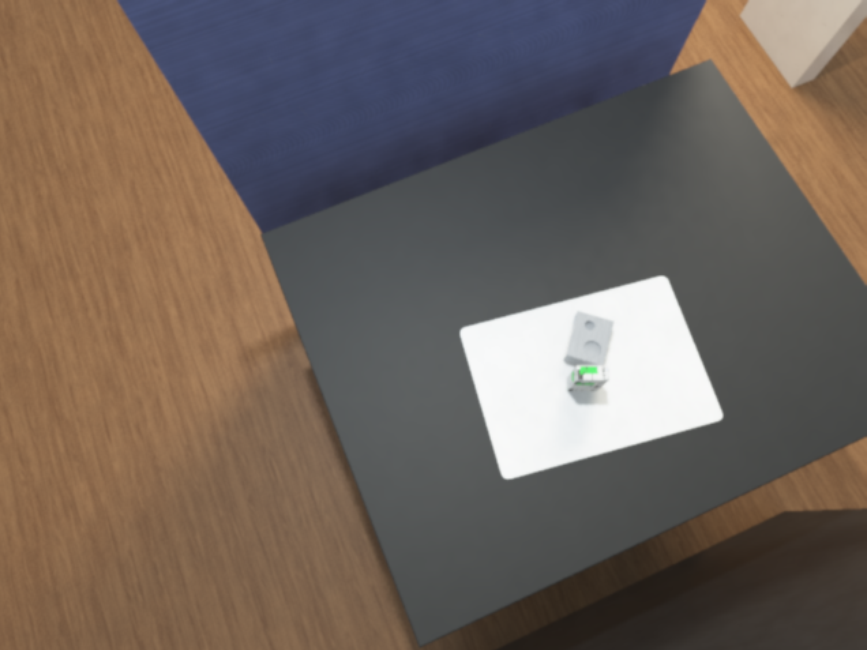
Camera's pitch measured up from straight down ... 17 deg
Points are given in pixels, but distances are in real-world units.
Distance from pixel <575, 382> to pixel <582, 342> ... 3 in
